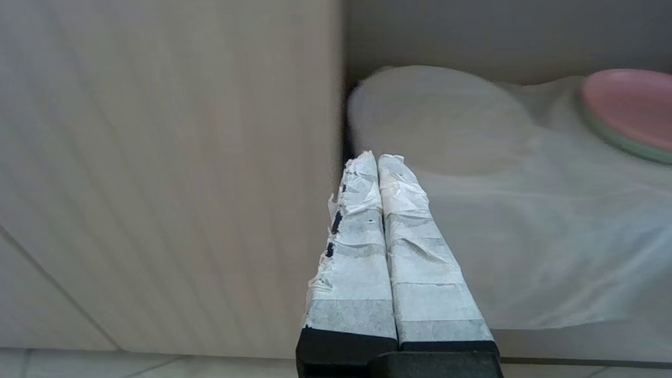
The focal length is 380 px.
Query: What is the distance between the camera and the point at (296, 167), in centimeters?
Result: roughly 36 cm
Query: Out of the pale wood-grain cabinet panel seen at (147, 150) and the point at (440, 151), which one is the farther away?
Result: the point at (440, 151)
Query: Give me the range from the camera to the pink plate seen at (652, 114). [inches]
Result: roughly 20 in
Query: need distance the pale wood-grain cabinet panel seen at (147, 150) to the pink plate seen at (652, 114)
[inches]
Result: roughly 25 in
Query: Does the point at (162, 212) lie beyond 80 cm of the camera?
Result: nope
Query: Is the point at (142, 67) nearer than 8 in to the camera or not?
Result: nope
